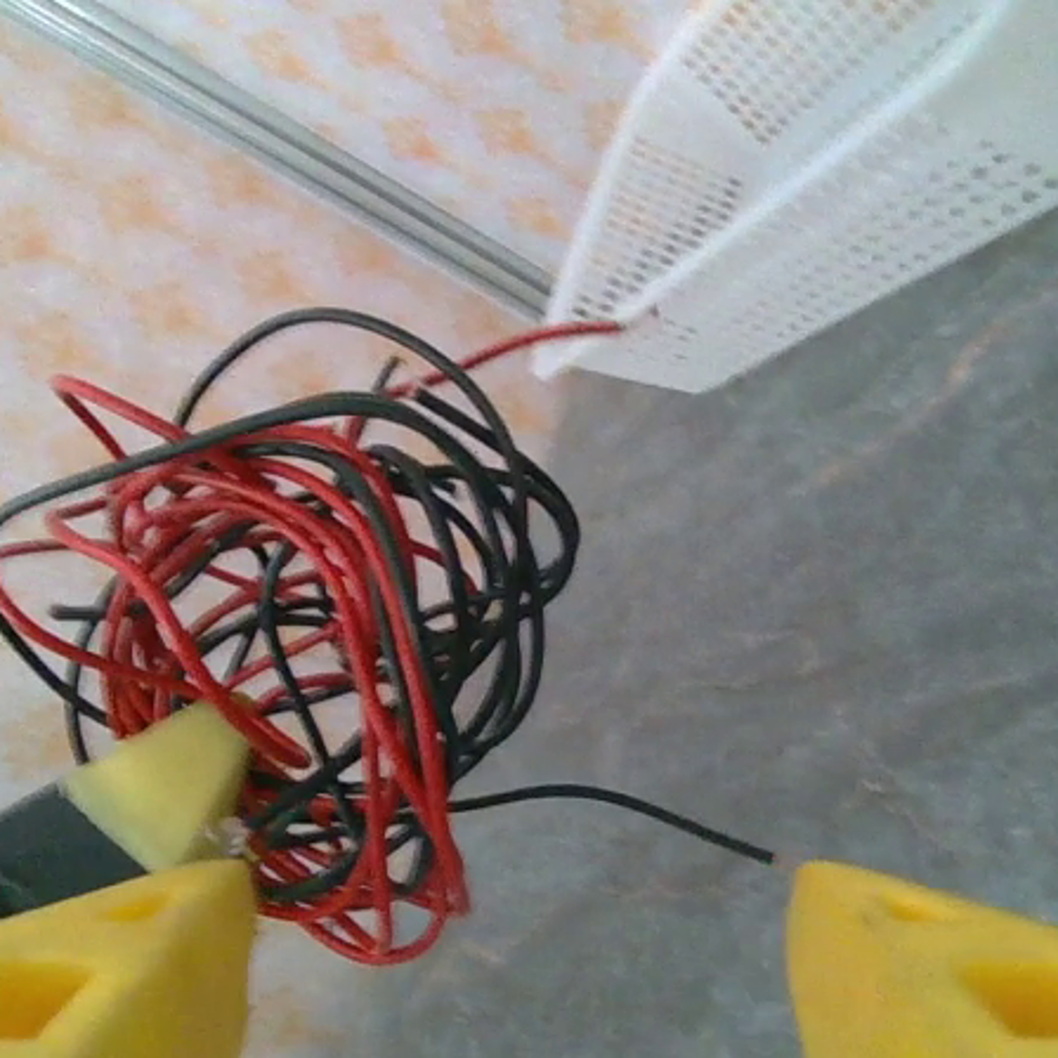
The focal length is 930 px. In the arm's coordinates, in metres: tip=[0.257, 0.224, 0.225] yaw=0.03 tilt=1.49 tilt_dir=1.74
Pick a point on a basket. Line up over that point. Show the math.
Basket: pixel (839, 194)
Spot straight below the gripper: right of the image
Error right in the image: about 0.058 m (measured parallel to the ground, though from here the point appears left of the landing spot)
Error up in the image: about 0.319 m
Image right, in the arm's axes = (cos(yaw), sin(yaw)) = (cos(0.03), sin(0.03)) = (1.000, 0.030)
Image up, in the arm's axes = (-sin(yaw), cos(yaw)) = (-0.030, 1.000)
Move = error right * image right + error up * image up = 0.058 * (1.000, 0.030) + 0.319 * (-0.030, 1.000) = (0.048, 0.321) m
New position = tip + move = (0.257, 0.224) + (0.048, 0.321) = (0.305, 0.545) m
Length of the move = sqrt(0.048^2 + 0.321^2) = 0.325 m
Lined up before moving (within 0.02 m)? 0.325 >= 0.02, so no
